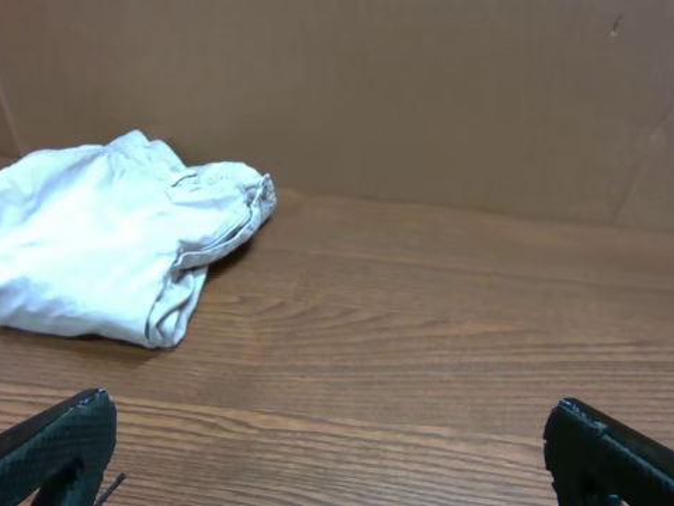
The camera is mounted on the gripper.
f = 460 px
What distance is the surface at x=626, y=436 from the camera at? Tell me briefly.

Maybe 7.4 cm.

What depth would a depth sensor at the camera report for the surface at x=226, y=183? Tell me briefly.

46.3 cm from the camera.

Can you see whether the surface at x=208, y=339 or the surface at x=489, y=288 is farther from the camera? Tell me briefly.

The surface at x=489, y=288 is the more distant one.

